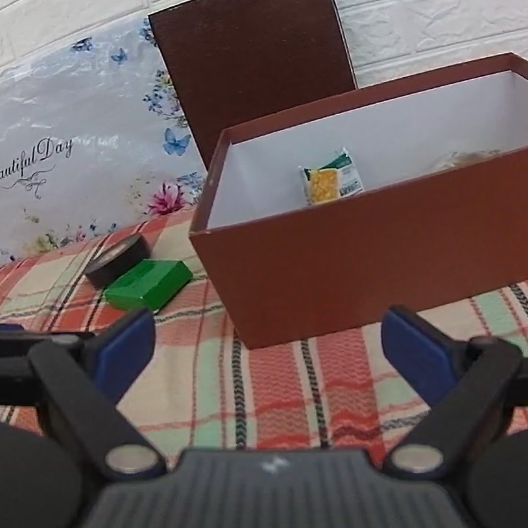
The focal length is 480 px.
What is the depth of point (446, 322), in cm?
28.2
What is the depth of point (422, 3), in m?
0.507
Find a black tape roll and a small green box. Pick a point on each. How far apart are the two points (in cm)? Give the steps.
Black tape roll: pixel (130, 252), depth ~ 44.2 cm
Small green box: pixel (152, 284), depth ~ 39.6 cm
Gap in the image plane ~ 3.9 cm
Depth gap = 44.2 - 39.6 = 4.6 cm
Total distance = sqrt(gap in the image plane**2 + depth gap**2) = sqrt(3.9**2 + 4.6**2) = 6.0 cm
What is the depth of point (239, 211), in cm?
38.4
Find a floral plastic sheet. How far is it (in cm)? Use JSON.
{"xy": [76, 146], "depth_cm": 55.2}
